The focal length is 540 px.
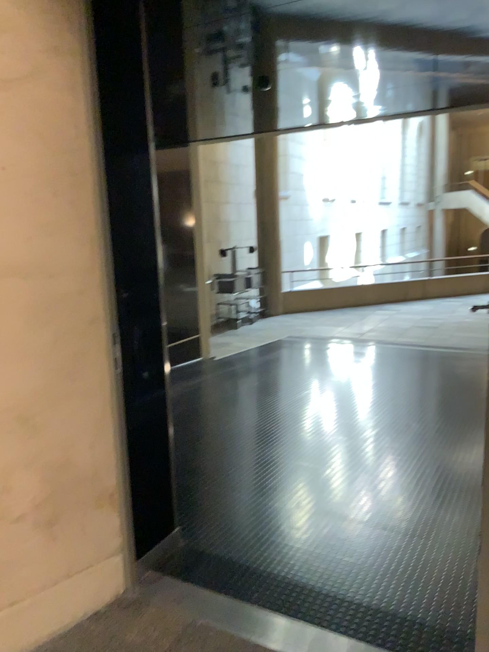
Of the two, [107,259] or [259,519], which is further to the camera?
[259,519]

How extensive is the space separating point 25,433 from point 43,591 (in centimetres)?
63

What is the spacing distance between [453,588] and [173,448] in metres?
1.35

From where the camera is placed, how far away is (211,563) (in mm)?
2453

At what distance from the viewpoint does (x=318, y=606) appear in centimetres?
214

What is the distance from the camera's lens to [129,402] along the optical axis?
2.25 metres

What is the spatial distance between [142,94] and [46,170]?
0.56 m

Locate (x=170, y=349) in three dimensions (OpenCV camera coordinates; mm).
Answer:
(-331, 137, 2475)

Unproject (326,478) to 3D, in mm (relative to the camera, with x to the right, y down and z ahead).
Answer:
(501, 971, 3305)

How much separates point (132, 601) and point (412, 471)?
1899mm

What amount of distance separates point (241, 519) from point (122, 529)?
0.77 meters

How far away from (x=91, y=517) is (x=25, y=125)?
4.86 feet

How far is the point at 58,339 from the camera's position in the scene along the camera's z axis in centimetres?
198

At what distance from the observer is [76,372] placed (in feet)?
6.70

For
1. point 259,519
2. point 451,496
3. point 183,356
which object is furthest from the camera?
point 451,496

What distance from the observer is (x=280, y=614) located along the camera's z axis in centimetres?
211

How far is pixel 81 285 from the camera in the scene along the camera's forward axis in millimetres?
2027

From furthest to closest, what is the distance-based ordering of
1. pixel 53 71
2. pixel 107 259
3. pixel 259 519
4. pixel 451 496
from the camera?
pixel 451 496 > pixel 259 519 > pixel 107 259 > pixel 53 71

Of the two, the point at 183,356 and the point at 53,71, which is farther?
the point at 183,356

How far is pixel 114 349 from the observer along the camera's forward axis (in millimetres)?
2146

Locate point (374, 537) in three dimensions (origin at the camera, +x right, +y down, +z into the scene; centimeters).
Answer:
(64, 106, 264)

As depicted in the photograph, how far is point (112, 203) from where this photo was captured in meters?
2.12
